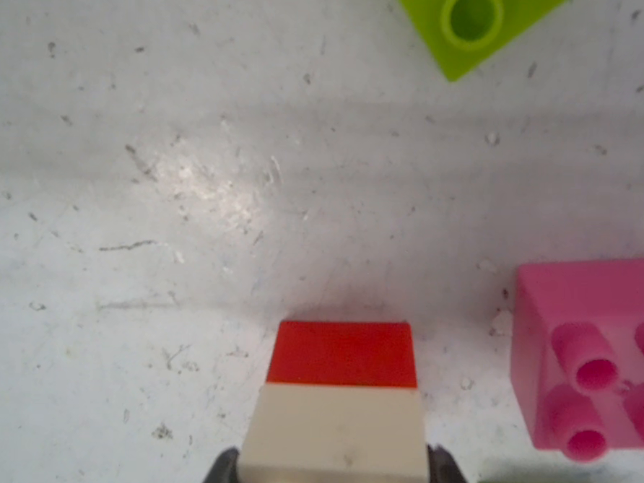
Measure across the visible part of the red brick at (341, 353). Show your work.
True size ~ 3.0 cm
Opposite edges: (272, 353), (414, 355)
Size in the image = sqrt((414 - 272)**2 + (355 - 353)**2) = 142 px
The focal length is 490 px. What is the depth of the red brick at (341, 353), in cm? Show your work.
Depth = focal length * true size / size in the image = 490 * 3.0 / 142 = 10.4 cm
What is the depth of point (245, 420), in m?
0.129
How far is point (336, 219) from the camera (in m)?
0.106
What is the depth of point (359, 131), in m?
0.098
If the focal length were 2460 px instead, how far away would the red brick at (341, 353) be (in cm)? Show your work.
Depth = focal length * true size / size in the image = 2460 * 3.0 / 142 = 52.0 cm
